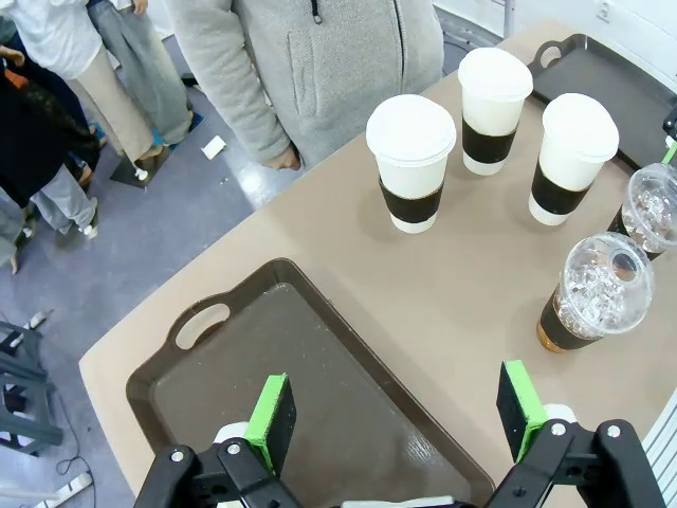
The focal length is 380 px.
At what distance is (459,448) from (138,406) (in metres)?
0.39

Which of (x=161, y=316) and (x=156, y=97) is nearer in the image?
(x=161, y=316)

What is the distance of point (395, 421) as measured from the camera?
39.2cm

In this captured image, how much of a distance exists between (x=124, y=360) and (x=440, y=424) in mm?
433

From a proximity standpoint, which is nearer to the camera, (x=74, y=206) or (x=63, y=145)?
(x=63, y=145)

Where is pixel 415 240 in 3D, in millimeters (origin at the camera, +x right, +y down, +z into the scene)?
(98, -24, 484)

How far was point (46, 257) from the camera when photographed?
181.3 cm

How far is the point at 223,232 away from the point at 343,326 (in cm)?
130.2

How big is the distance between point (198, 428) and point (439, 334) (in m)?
0.31

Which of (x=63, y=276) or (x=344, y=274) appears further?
(x=63, y=276)

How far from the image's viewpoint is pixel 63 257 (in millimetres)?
1773

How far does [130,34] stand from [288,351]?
1.67 m

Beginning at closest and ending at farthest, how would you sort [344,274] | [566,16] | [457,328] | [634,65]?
[457,328], [344,274], [634,65], [566,16]

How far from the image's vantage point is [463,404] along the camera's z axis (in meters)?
0.39

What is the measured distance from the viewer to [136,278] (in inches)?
63.08

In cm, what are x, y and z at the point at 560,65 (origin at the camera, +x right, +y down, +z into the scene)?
(42.8, -37.5, 58.6)

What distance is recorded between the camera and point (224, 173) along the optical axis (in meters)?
1.77

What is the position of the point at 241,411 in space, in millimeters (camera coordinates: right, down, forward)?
(-115, 180, 423)

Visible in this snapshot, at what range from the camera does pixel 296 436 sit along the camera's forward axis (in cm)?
40.2

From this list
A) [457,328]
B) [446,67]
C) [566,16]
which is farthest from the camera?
[446,67]

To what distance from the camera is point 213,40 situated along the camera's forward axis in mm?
492

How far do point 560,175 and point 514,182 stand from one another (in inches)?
5.25

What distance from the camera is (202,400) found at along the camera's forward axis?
17.19 inches
